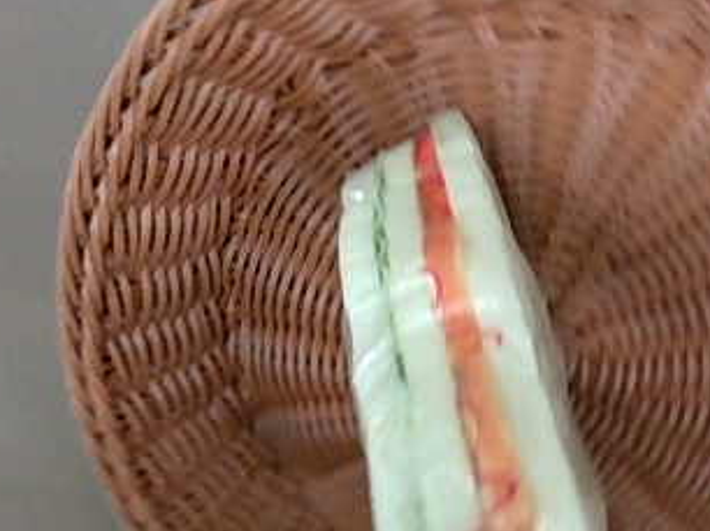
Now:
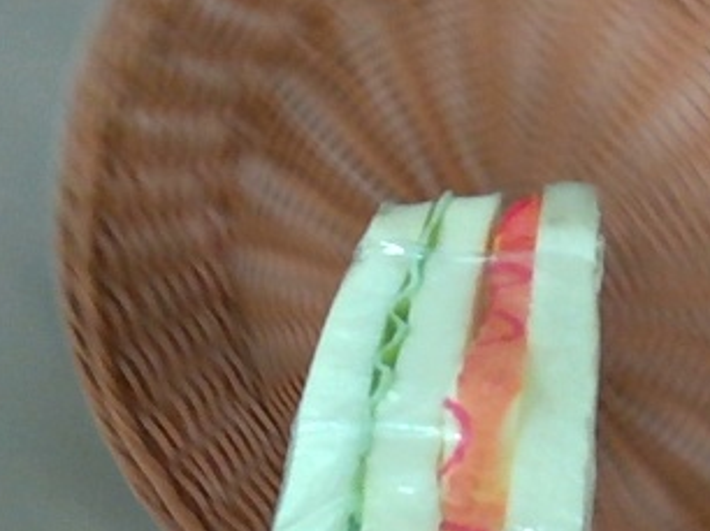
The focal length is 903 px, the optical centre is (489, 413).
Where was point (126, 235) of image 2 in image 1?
[157, 446]
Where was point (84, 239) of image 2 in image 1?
[123, 467]
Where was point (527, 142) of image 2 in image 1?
hidden
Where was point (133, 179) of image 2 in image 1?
[144, 396]
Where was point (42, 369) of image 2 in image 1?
out of view
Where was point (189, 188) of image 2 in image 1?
[195, 381]
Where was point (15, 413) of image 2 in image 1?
out of view
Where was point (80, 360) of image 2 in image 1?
out of view
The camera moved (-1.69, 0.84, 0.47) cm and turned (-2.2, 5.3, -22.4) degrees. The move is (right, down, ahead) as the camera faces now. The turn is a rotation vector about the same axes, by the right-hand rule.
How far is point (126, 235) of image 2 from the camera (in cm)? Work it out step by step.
In image 1: (157, 446)
Lens distortion: small
Corrected for the turn = (157, 446) rotated by (2.2, -5.3, 22.4) degrees = (80, 262)
Shift in x = 80 - 126 = -46 px
Pixels from centre = 80 - 489 = -409 px
Depth = (focal length · move right - pixels from centre · move ahead) / shift = (903 · (-1.69) - (-409) · 0.47) / (-46) = (-1526.07 - (-192.23)) / (-46) = -1333.84 / (-46) = 29.0 cm
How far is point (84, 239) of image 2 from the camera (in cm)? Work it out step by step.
In image 1: (123, 467)
Lens distortion: small
Corrected for the turn = (123, 467) rotated by (2.2, -5.3, 22.4) degrees = (37, 268)
Shift in x = 37 - 84 = -47 px
Pixels from centre = 37 - 489 = -452 px
Depth = (focal length · move right - pixels from centre · move ahead) / shift = (903 · (-1.69) - (-452) · 0.47) / (-47) = (-1526.07 - (-212.44)) / (-47) = -1313.63 / (-47) = 27.9 cm
